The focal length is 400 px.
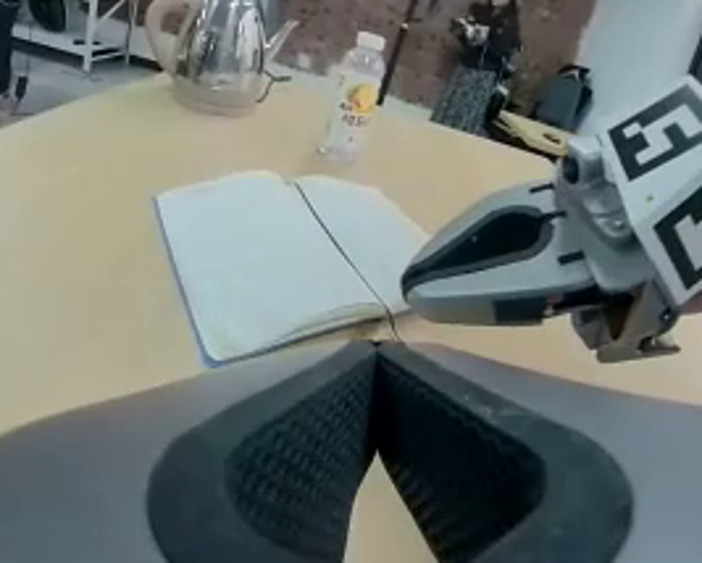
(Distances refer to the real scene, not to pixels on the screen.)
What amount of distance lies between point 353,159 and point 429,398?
0.54 meters

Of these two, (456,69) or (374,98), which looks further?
(456,69)

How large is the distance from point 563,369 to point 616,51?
312.5cm

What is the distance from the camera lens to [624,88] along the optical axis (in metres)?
2.22

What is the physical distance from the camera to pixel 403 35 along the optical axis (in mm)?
2242

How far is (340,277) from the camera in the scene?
361 millimetres

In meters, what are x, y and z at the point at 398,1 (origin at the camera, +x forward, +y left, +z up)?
(2.552, -0.371, 2.156)

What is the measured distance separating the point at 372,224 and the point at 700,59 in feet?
9.13

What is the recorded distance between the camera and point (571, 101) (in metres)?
2.53

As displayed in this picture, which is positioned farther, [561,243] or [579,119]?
[579,119]

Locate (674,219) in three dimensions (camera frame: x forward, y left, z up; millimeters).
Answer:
(134, -131, 17)

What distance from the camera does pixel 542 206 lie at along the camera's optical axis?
0.22m

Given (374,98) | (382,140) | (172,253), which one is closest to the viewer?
(172,253)

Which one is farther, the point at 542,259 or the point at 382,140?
the point at 382,140

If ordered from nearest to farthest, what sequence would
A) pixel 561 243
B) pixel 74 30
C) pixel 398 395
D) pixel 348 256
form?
pixel 398 395
pixel 561 243
pixel 348 256
pixel 74 30

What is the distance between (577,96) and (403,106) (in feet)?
4.64

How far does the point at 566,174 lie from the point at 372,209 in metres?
0.30

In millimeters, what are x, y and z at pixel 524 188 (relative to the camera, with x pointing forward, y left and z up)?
(235, -111, 55)

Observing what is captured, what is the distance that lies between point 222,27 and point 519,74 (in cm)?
316.7

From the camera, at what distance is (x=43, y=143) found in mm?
375

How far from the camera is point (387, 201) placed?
0.52 metres

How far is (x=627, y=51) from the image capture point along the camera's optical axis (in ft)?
7.08

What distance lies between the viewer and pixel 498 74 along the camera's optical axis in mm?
2692
